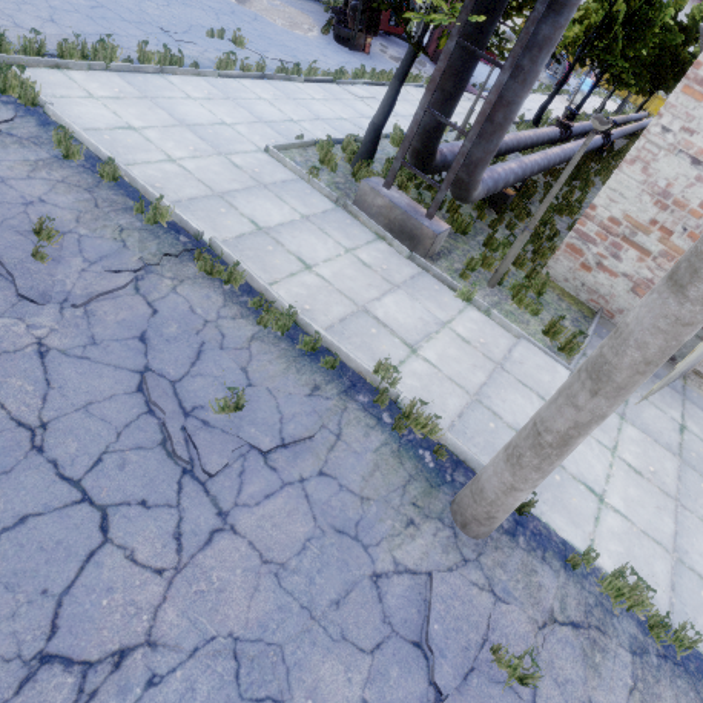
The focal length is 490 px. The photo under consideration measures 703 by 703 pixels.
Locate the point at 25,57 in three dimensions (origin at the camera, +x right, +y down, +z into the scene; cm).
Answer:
(-534, -487, 828)

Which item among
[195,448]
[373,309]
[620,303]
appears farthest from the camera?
[620,303]

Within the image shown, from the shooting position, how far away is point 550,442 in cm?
399

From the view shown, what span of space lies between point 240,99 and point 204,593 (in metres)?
10.2

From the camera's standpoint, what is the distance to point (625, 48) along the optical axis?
54.5ft

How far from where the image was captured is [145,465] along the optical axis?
14.5 ft

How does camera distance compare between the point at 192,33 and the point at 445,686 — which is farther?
the point at 192,33

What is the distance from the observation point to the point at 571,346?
8.04 metres

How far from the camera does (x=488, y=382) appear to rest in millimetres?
6858

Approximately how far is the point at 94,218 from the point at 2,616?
445 cm

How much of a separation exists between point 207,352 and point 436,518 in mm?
2925

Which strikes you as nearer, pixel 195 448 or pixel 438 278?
pixel 195 448

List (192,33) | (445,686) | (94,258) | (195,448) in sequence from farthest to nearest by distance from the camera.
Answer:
(192,33) > (94,258) > (195,448) > (445,686)

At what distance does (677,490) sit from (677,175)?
543cm

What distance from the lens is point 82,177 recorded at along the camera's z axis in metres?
6.84

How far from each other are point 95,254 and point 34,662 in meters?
4.09

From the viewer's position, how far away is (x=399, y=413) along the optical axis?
18.3ft

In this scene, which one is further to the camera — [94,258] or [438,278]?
[438,278]

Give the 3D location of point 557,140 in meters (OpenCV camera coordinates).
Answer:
(7.69, -7.86, 16.99)

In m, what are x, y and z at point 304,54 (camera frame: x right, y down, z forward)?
(-1.50, -9.76, 15.55)

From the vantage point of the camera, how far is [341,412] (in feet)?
18.2

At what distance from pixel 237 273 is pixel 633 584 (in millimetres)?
5556

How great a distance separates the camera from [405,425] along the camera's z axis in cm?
554
